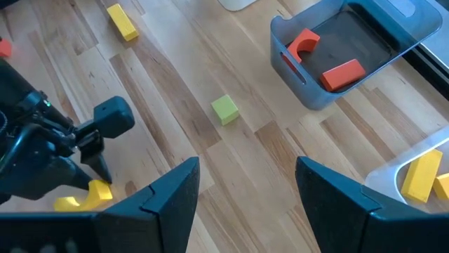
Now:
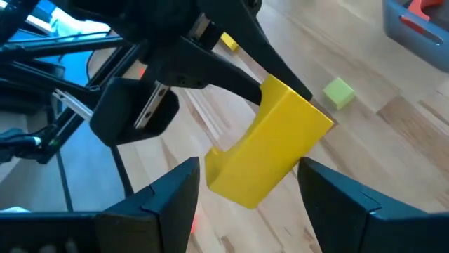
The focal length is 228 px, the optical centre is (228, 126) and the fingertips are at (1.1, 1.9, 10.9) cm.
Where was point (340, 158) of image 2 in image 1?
[219, 174]
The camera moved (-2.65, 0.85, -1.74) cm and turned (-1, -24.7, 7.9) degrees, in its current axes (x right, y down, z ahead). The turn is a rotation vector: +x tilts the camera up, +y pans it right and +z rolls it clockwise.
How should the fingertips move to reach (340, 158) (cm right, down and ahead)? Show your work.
Match in image 1: (219, 174)
Lens distortion: small, but there's too little parallax to triangulate reliably
Depth: about 32.7 cm
Right of the camera = (x - centre x) * depth / focal length = (340 - 228) * 32.7 / 228 = 16.1 cm
Down from the camera = (y - centre y) * depth / focal length = (158 - 126) * 32.7 / 228 = 4.6 cm
From the fingertips = (right, down, depth) - fingertips = (16.1, 4.6, 32.7) - (1.1, 1.9, 10.9) = (15.0, 2.7, 21.8) cm
Between the fingers? no
